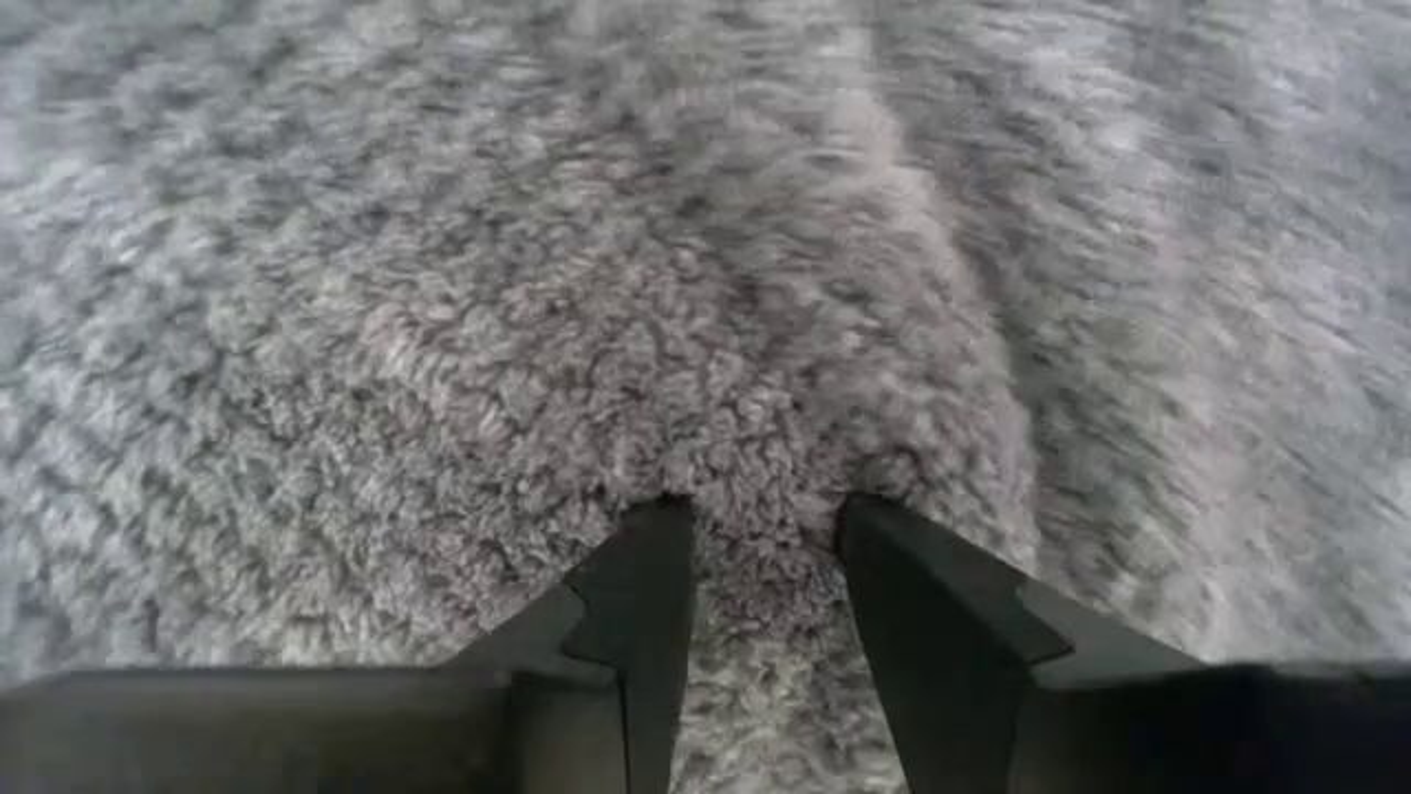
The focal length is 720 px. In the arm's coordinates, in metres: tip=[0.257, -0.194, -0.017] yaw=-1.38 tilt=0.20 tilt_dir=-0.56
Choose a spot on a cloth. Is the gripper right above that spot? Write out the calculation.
Cloth: at (481, 267)
Spot straight below the gripper: (777, 528)
Error right in the picture ≈ -0.041 m
Error up in the picture ≈ 0.040 m
Picture right, in the arm's axes = (cos(yaw), sin(yaw)) = (cos(-1.38), sin(-1.38)) = (0.190, -0.982)
Picture up, in the arm's axes = (-sin(yaw), cos(yaw)) = (0.982, 0.190)
Move = error right × picture right + error up × picture up = -0.041 × (0.190, -0.982) + 0.040 × (0.982, 0.190) = (0.031, 0.048) m
New position = tip + move = (0.257, -0.194) + (0.031, 0.048) = (0.288, -0.146) m
Distance to move = √(0.031² + 0.048²) = 0.057 m
Lined up (within 0.02 m)? 0.057 ≥ 0.02, so no
